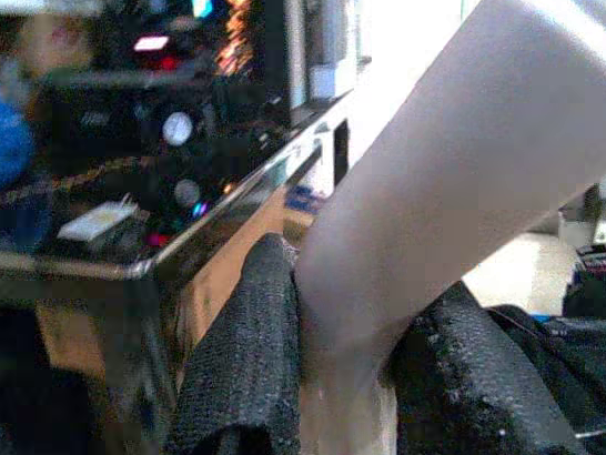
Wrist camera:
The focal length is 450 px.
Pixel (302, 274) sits 7.4 cm from the camera.
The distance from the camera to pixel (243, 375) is 5.8 cm.
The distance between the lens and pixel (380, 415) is 8.6 cm.
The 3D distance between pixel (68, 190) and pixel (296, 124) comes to 47.8 cm.
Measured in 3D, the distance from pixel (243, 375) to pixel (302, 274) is 2.1 cm.
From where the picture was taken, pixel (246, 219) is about 71.5 cm away.
